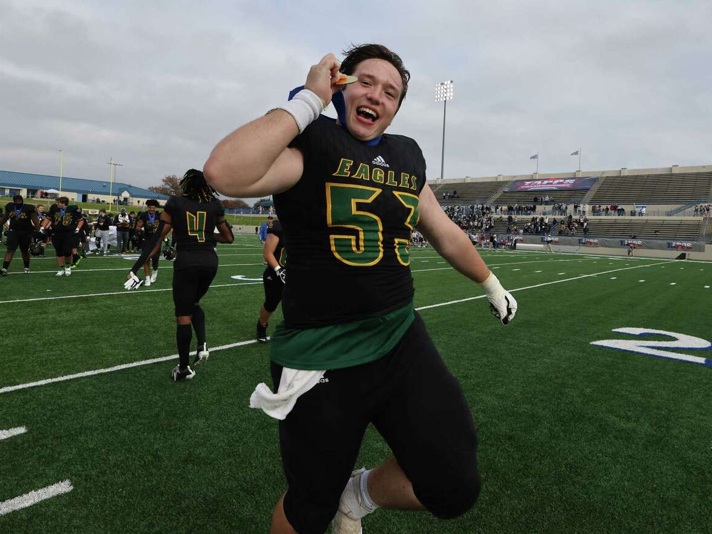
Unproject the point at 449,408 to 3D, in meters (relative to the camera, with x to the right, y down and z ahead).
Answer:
(0.35, 0.52, 1.71)

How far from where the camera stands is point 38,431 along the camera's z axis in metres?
3.20

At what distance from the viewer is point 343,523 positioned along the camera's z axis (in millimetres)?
1915

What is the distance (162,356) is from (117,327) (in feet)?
5.31

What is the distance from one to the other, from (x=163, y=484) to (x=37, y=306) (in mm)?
6264

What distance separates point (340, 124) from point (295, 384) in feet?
3.17

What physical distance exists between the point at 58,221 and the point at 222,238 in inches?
348

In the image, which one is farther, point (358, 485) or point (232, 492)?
point (232, 492)

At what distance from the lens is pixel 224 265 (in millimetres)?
15315

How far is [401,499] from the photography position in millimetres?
1789

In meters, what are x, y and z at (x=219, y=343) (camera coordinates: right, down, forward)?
(-1.69, 0.95, 5.71)

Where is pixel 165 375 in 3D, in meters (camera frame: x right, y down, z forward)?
(-1.85, 1.04, 4.46)

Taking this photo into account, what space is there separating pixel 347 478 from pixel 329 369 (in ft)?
1.34

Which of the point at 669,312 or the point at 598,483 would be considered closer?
the point at 598,483

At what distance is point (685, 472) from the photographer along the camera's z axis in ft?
9.71

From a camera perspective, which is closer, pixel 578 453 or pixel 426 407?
pixel 426 407

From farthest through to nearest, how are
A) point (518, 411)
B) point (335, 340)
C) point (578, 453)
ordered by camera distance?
point (518, 411)
point (578, 453)
point (335, 340)

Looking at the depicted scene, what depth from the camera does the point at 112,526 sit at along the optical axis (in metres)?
2.29

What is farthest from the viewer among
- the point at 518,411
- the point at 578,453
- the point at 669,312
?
the point at 669,312

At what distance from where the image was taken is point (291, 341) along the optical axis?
66.1 inches

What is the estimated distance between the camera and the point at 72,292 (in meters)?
8.86

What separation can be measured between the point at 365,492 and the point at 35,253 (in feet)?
59.0

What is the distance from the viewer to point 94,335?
581 centimetres
